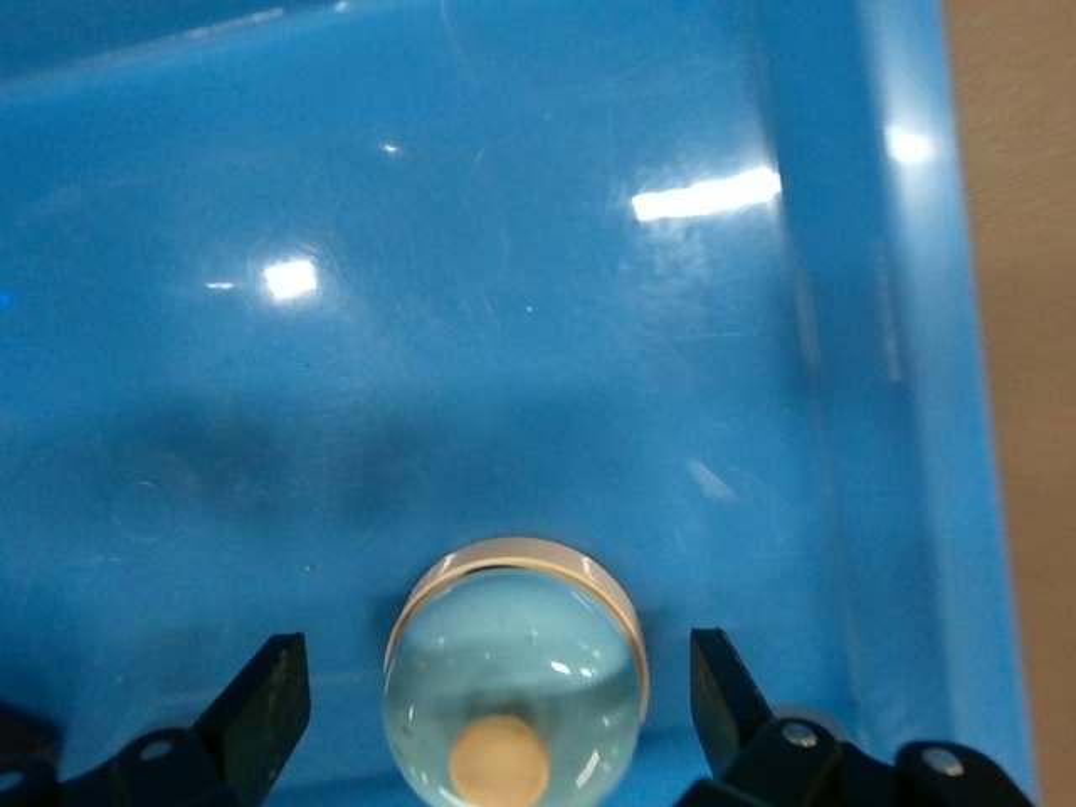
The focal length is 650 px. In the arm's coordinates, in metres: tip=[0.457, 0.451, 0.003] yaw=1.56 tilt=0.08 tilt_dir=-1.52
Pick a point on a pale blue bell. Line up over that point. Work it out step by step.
Pale blue bell: at (513, 673)
Where the gripper would land: (498, 642)
Error right in the picture ≈ 0.007 m
Error up in the picture ≈ 0.008 m, after correcting for the viewing angle (in raw pixels, the point is below the landing spot)
Picture right, in the arm's axes = (cos(yaw), sin(yaw)) = (cos(1.56), sin(1.56)) = (0.011, 1.000)
Picture up, in the arm's axes = (-sin(yaw), cos(yaw)) = (-1.000, 0.011)
Move = error right · picture right + error up · picture up = 0.007 · (0.011, 1.000) + 0.008 · (-1.000, 0.011) = (-0.008, 0.007) m
Target = tip + move = (0.457, 0.451) + (-0.008, 0.007) = (0.449, 0.458) m
Length of the move = √((-0.008)² + 0.007²) = 0.011 m
Lined up already (within 0.02 m)? 0.011 < 0.02, so yes
